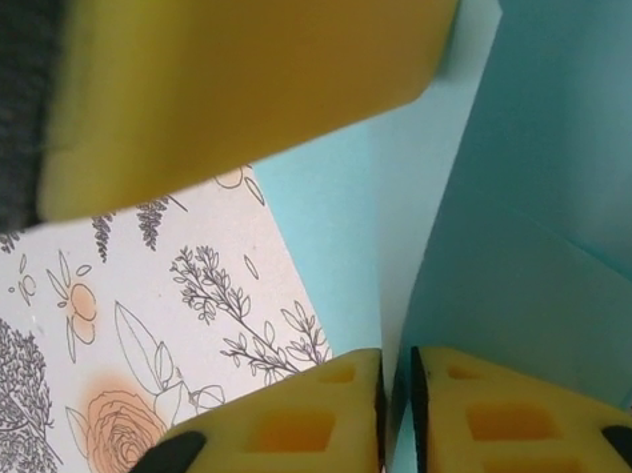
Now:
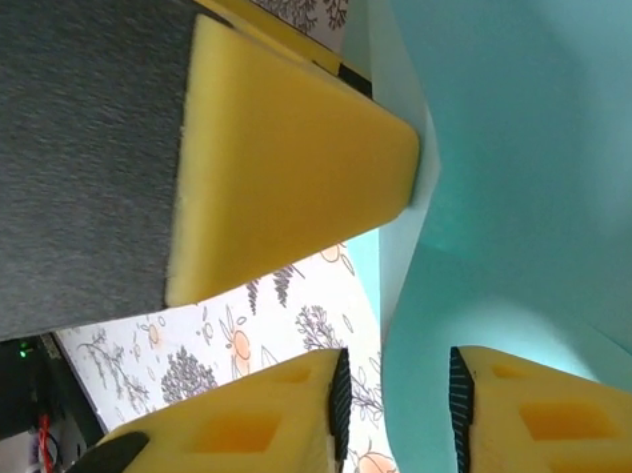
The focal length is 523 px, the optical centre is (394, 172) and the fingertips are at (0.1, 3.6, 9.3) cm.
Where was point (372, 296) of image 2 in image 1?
[290, 231]
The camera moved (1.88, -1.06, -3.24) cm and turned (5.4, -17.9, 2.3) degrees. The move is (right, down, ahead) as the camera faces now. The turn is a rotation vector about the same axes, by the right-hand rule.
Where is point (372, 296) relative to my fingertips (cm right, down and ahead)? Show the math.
Match in image 1: (290, 231)
Lens distortion: small
Without the rotation = (290, 231) rotated by (-5.4, 17.9, -2.3) degrees = (458, 282)
Parallax in x = 458 − 372 = 86 px
Pixels from centre = 458 − 394 = 64 px
Depth = (focal length × move right − pixels from centre × move ahead) / parallax = (523 × 1.88 − 64 × (-3.24)) / 86 = (983.24 − (-207.36)) / 86 = 1190.6 / 86 = 13.8 cm
Right of the camera = (x − centre x) × depth / focal length = (372 − 394) × 13.8 / 523 = -0.6 cm
Down from the camera = (y − centre y) × depth / focal length = (296 − 172) × 13.8 / 523 = 3.3 cm
Offset = (right, down, depth) − fingertips = (-0.6, 3.3, 13.8) − (0.1, 3.6, 9.3) = (-0.7, -0.3, 4.5) cm
Is that point where the fingertips would close? no
